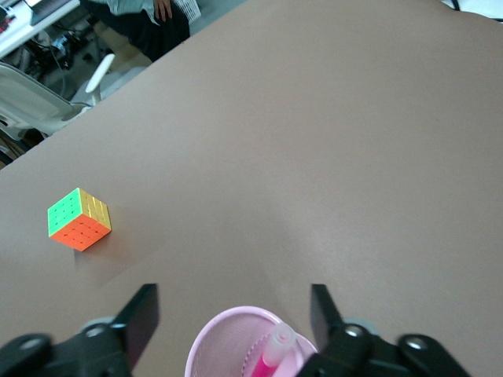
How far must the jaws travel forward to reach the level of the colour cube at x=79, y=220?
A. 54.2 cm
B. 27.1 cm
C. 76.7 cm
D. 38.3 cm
B.
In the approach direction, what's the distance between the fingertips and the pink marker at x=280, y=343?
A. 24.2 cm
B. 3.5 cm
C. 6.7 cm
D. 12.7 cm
B.
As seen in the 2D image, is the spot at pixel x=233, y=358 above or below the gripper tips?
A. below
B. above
A.
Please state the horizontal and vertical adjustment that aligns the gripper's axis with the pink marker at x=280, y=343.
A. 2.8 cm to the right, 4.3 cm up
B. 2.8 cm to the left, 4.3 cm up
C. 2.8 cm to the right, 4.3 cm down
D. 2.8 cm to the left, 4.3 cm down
C.
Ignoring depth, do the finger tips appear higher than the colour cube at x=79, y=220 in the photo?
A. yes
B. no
B.
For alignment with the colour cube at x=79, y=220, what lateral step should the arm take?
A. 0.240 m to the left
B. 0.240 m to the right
A.
